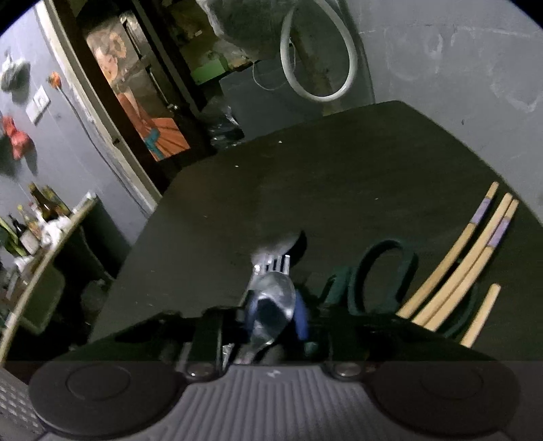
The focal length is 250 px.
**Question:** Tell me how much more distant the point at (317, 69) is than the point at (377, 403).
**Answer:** Approximately 50.7 cm.

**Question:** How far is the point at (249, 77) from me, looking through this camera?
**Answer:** Approximately 87.1 cm.

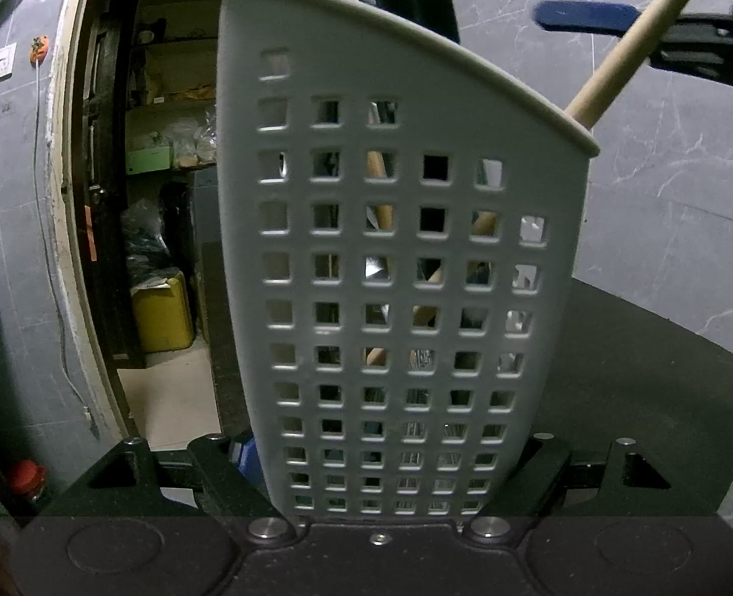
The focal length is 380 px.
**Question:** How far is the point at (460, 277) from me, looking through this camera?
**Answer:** Approximately 6.8 cm.

